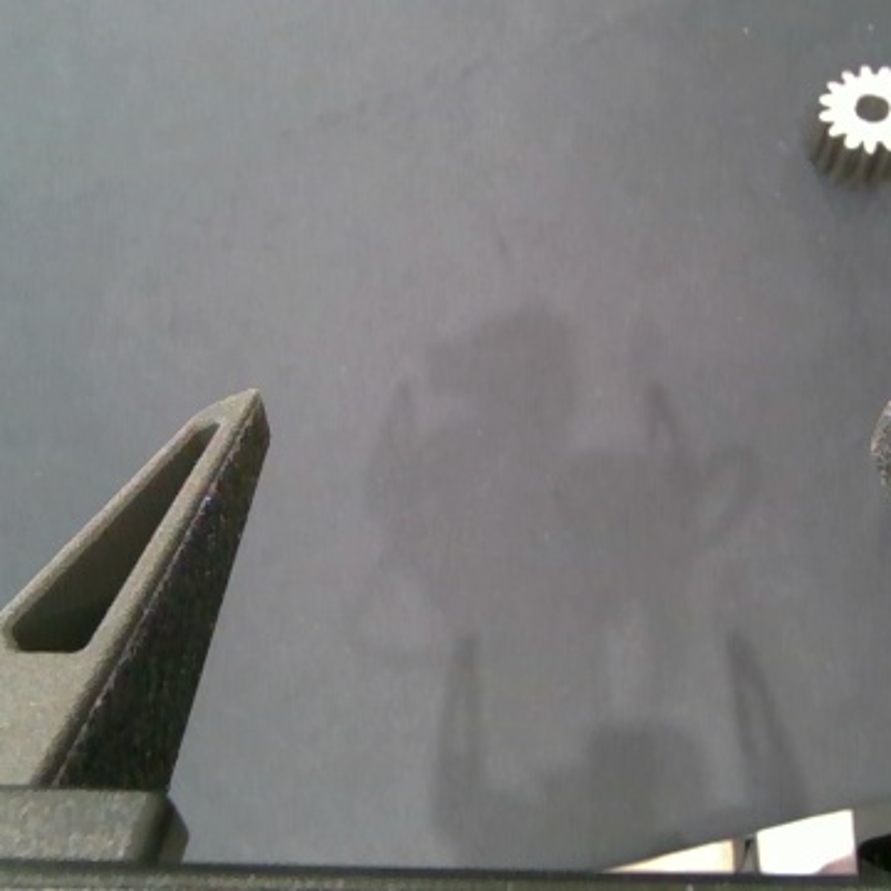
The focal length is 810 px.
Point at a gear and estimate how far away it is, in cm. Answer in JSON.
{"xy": [869, 102], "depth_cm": 33.5}
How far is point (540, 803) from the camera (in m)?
0.294
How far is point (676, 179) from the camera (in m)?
0.360
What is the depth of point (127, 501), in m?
0.094
